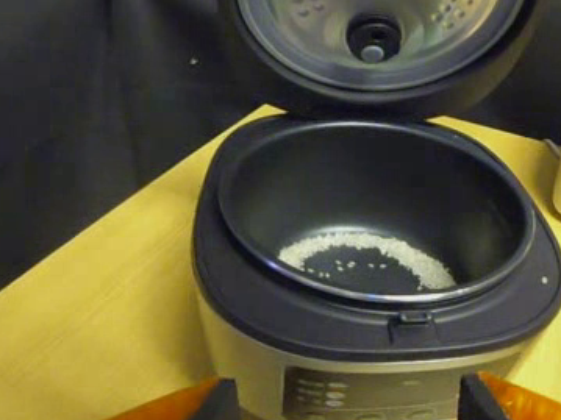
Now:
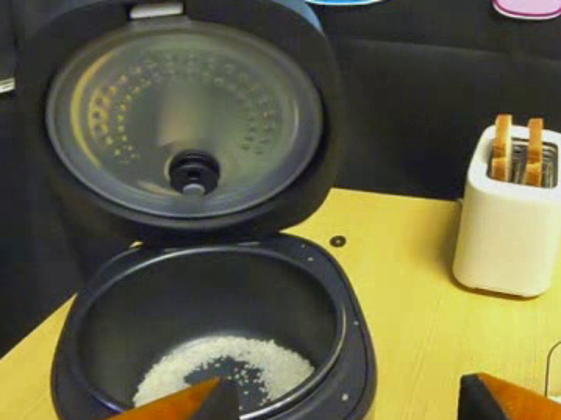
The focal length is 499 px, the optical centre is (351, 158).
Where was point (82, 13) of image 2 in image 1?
out of view
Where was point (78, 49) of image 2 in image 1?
out of view
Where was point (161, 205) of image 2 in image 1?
[323, 70]
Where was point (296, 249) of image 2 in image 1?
[455, 139]
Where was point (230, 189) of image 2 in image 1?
[401, 63]
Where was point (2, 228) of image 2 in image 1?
[58, 120]
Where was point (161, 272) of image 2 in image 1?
[307, 143]
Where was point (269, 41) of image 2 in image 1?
out of view
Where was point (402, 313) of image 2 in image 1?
hidden
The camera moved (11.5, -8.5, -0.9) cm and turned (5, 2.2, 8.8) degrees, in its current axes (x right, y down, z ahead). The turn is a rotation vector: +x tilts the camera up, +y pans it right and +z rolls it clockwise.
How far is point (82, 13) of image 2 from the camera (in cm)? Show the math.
Match in image 1: out of view, so can't triangulate
Depth by eye ≈ 25.7 cm
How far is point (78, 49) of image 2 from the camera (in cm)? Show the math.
Match in image 1: out of view, so can't triangulate
Depth by eye ≈ 27.9 cm
